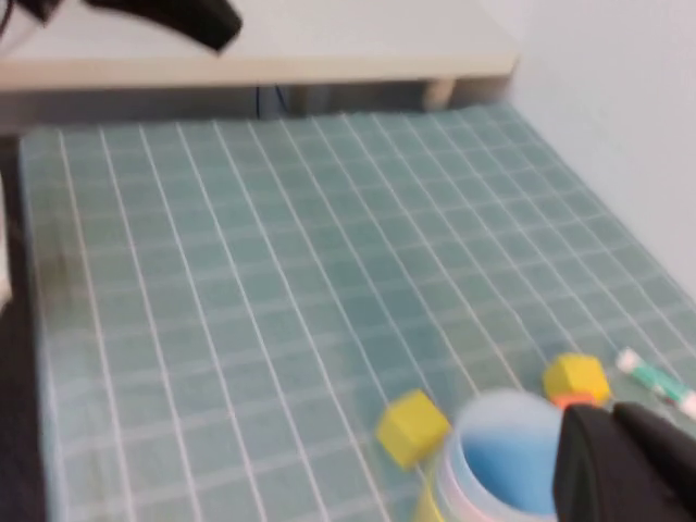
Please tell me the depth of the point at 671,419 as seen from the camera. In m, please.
around 0.519 metres

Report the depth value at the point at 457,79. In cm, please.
around 83.4 centimetres

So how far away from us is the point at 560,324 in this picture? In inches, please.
around 22.2 inches

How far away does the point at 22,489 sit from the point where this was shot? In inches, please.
around 16.4 inches

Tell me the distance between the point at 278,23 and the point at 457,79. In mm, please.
around 248 millimetres

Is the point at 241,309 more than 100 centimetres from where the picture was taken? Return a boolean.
false

